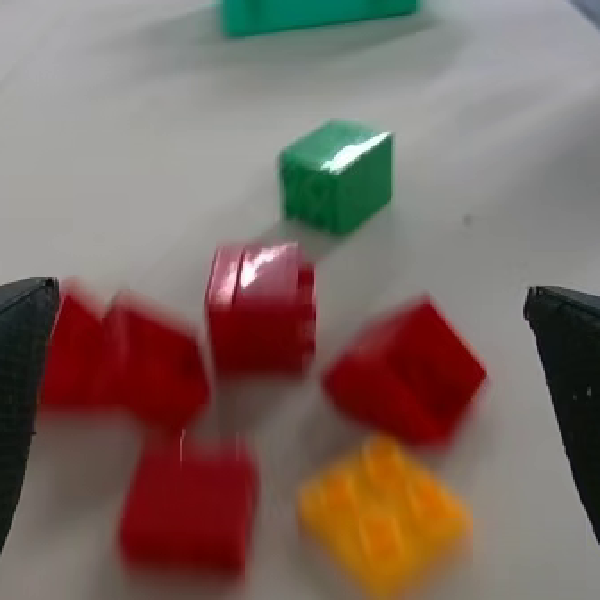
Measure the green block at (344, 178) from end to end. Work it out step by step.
Real size ≈ 4.9 cm
Opposite edges: (281, 178), (391, 178)
Size in pixels = 391 - 281 = 110 px
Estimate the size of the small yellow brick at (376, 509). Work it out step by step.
Real size ≈ 3.4 cm
Opposite edges: (335, 465), (433, 569)
Size in pixels = √((433 - 335)² + (569 - 465)²) = 143 px
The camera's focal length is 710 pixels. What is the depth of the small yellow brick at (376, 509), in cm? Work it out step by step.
Distance from the camera = focal length · real size / size in pixels = 710 · 3.4 / 143 = 16.9 cm
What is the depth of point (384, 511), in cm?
17.1
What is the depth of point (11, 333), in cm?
8.3
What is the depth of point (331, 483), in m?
0.179
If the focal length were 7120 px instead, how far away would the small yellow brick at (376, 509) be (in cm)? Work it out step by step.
Distance from the camera = focal length · real size / size in pixels = 7120 · 3.4 / 143 = 169.3 cm
